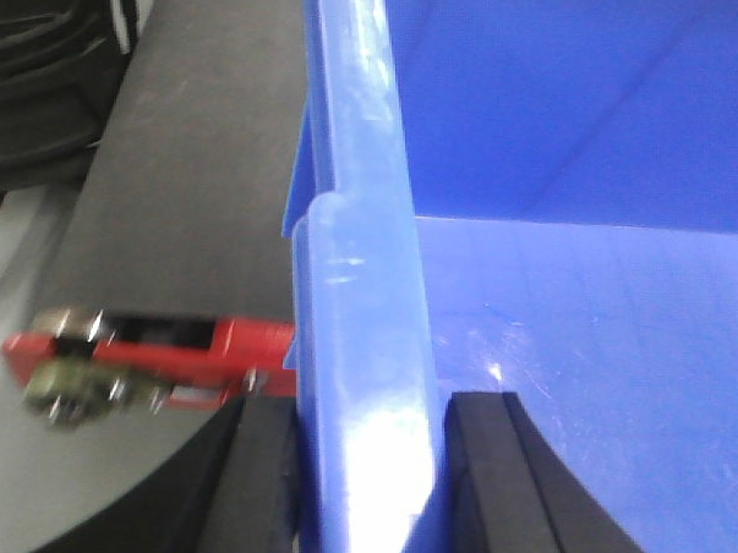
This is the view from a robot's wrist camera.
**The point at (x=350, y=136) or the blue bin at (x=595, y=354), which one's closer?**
The point at (x=350, y=136)

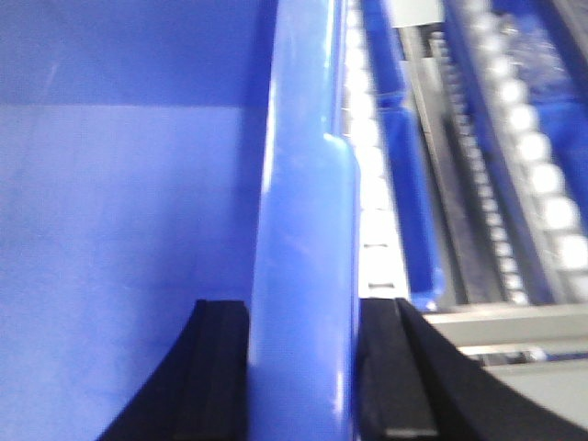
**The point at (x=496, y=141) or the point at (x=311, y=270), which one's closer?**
The point at (x=311, y=270)

